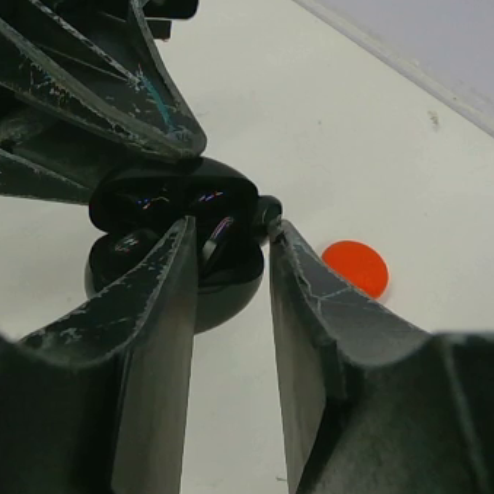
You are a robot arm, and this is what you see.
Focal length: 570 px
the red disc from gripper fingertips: 268 mm
